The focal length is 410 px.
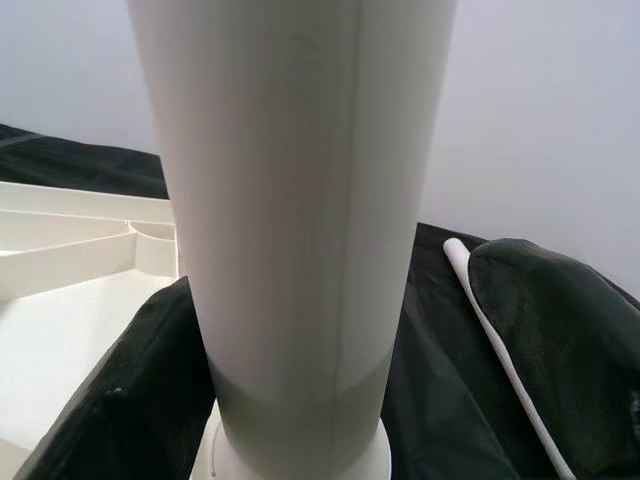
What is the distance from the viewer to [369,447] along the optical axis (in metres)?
0.085

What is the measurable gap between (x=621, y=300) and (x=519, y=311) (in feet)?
0.053

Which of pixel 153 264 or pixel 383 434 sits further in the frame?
pixel 153 264

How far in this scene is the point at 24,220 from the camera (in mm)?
314

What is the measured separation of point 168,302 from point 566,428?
2.85 inches

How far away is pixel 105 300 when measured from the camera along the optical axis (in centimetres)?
29.7

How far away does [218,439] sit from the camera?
0.086m

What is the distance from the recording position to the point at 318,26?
4.2 centimetres

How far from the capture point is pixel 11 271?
0.272 m

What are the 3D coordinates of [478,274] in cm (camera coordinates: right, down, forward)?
(3.8, 0.9, 9.5)

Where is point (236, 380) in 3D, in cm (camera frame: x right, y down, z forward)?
(-1.4, 2.4, 6.7)

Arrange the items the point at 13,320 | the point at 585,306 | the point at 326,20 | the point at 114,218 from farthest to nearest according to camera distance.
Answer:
the point at 114,218 > the point at 13,320 > the point at 585,306 > the point at 326,20

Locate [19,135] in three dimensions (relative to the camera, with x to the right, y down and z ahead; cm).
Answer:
(-42.4, -14.2, 56.0)

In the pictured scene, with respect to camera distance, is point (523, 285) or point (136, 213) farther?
point (136, 213)

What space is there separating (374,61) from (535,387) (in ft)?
0.216

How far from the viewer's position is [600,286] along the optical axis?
0.070 m

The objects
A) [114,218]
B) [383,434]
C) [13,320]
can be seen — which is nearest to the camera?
[383,434]

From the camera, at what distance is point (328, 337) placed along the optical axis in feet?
0.197

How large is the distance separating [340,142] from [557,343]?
0.165 feet

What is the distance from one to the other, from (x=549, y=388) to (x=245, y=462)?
0.196 feet

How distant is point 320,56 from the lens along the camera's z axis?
4.3 cm

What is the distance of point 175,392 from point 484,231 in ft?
2.067
